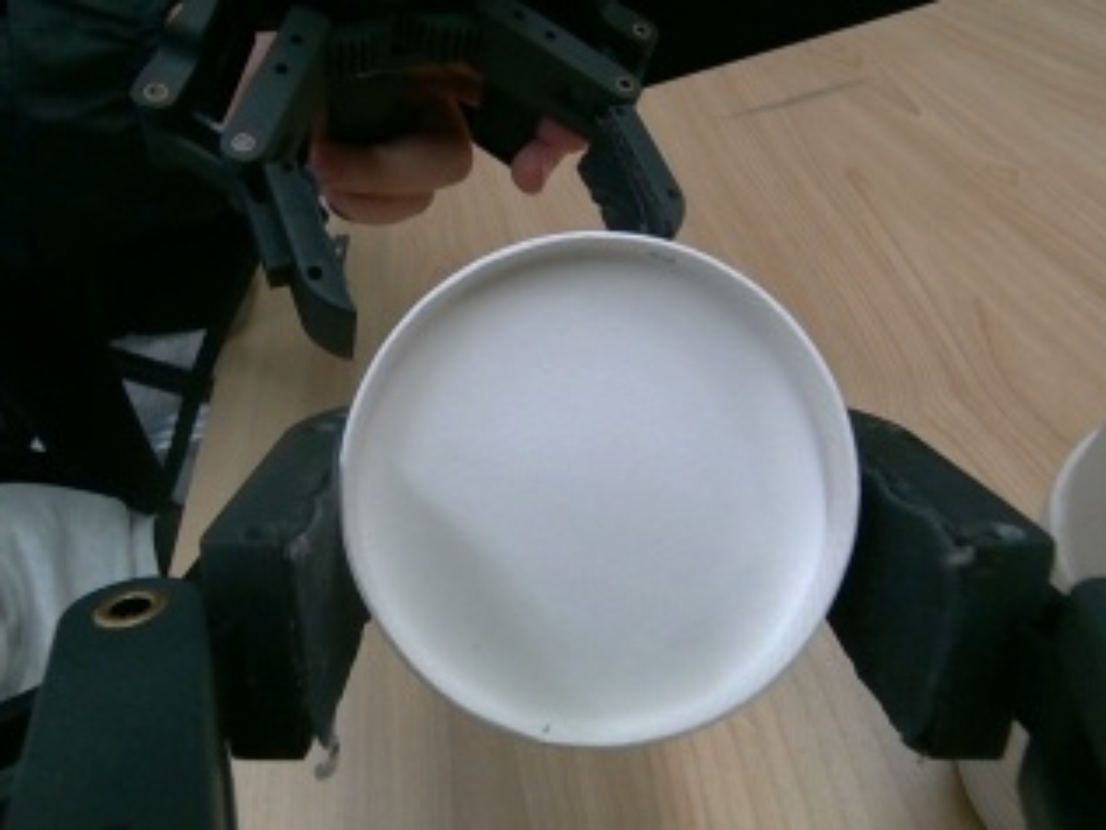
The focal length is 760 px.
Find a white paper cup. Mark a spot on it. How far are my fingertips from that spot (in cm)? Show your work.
Where the fingertips would meet: pixel (587, 464), depth ≈ 11.2 cm
White paper cup: pixel (600, 478), depth ≈ 8.3 cm
Forward = object depth - fingertip depth = 8.3 - 11.2 = -2.9 cm
Right of the fingertips ≈ -0.1 cm
Down from the fingertips ≈ 0.0 cm
Total distance = sqrt(forward^2 + right^2 + down^2) = sqrt((-2.9)^2 + (-0.1)^2 + 0.0^2) = 2.9 cm
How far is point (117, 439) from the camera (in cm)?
48.6
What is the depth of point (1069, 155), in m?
0.358
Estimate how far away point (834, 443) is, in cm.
8.0
